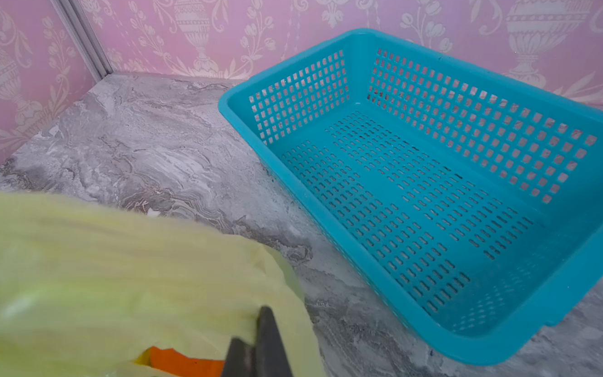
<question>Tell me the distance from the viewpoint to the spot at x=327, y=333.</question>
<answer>roughly 31 centimetres</answer>
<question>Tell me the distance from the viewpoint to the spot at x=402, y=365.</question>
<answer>roughly 29 centimetres</answer>
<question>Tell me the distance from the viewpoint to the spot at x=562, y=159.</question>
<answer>roughly 34 centimetres</answer>
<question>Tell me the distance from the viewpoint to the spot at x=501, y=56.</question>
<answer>roughly 48 centimetres</answer>
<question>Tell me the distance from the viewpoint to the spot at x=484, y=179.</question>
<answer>roughly 40 centimetres</answer>
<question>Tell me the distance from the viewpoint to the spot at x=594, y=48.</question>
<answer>roughly 45 centimetres</answer>
